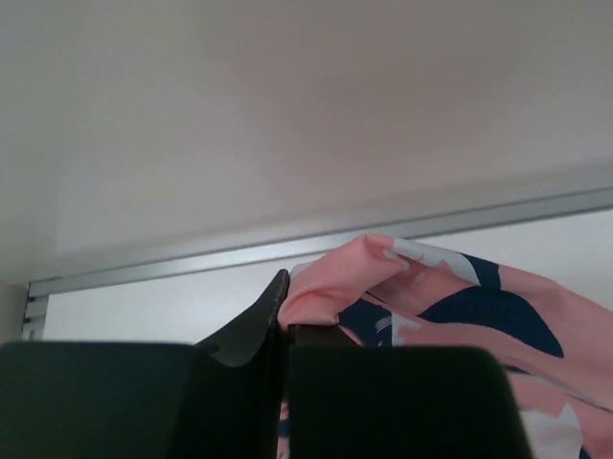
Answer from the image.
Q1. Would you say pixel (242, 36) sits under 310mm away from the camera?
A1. Yep.

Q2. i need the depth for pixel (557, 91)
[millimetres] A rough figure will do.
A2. Pixel (557, 91) sits about 267mm away.

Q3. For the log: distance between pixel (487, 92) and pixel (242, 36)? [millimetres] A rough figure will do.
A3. roughly 171mm

